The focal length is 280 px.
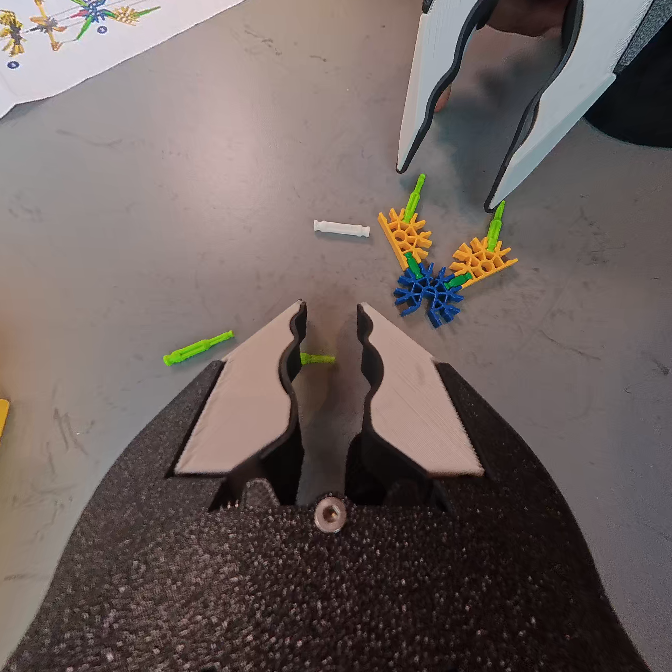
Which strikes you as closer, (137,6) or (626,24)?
(626,24)

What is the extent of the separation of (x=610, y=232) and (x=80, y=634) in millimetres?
269

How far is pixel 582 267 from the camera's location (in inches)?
6.69

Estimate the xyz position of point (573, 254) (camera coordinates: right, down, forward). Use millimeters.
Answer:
(145, -50, 172)

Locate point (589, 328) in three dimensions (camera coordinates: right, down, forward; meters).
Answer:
(0.146, -0.004, 0.162)

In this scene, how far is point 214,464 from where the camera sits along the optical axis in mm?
64

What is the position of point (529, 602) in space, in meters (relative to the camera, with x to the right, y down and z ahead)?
(0.029, 0.040, 0.042)

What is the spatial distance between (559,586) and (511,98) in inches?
10.51

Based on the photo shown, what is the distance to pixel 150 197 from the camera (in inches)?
6.78

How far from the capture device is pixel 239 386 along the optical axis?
0.085 m

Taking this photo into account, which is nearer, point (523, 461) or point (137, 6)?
point (523, 461)

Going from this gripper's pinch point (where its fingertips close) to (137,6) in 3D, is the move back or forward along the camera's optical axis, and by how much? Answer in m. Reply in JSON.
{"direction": "forward", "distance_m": 0.048}

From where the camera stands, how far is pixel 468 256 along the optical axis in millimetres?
163

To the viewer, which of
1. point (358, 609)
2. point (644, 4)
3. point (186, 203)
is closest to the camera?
point (358, 609)

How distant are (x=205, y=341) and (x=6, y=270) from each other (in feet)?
0.410

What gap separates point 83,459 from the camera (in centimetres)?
14.1

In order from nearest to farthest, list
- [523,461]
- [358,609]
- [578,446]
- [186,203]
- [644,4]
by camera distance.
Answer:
[358,609]
[523,461]
[644,4]
[578,446]
[186,203]

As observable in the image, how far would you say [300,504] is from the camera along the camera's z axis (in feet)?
0.460

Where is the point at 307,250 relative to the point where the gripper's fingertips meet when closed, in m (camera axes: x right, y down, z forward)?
(-0.017, -0.037, 0.016)

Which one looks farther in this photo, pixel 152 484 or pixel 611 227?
pixel 611 227

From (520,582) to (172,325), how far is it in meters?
0.170

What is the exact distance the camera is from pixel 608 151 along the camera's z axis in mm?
188

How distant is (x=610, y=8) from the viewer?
109mm

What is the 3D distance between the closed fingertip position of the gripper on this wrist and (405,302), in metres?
0.041

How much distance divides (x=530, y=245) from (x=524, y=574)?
18.2cm

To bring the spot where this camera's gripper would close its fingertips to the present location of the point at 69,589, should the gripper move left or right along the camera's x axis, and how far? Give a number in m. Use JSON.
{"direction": "left", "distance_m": 0.043}

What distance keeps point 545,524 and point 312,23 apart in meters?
0.307
